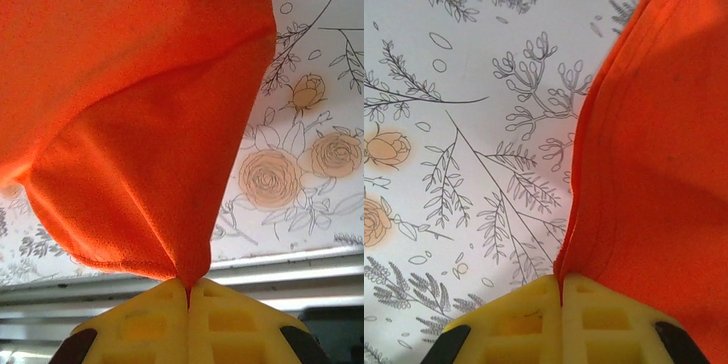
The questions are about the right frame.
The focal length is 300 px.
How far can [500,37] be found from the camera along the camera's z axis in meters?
0.147

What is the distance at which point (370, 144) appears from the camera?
0.473 ft

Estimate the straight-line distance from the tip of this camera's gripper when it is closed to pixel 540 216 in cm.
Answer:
7.7

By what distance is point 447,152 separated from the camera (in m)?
0.152

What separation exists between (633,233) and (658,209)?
0.021 meters

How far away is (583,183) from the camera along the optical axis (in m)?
0.160

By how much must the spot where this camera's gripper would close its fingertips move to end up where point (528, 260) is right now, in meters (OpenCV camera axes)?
(-0.015, 0.011, 0.078)

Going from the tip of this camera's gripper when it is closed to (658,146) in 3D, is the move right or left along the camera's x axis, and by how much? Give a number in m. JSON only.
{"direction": "right", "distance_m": 0.060}

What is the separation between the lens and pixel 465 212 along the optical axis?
0.159 meters

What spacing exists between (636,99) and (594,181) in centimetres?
5.2

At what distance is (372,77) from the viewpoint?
13.9cm

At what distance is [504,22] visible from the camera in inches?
5.76

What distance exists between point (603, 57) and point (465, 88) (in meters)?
0.075

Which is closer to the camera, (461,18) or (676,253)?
(461,18)

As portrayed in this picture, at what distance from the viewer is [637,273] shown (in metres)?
0.178

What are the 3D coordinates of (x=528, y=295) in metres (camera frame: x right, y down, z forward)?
(-0.004, 0.030, 0.078)

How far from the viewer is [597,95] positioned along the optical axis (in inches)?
6.29

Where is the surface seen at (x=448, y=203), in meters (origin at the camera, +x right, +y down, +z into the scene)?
(-0.051, 0.011, 0.157)

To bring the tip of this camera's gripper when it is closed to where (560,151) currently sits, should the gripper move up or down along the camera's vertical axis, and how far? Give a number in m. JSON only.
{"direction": "up", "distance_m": 0.051}

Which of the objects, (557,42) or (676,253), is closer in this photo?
(557,42)

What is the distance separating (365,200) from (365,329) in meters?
0.071

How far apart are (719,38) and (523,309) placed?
0.182m

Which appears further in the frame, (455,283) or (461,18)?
(455,283)

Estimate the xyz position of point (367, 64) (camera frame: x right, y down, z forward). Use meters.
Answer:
(-0.082, -0.054, 0.138)

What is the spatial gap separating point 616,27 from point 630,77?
0.027 meters
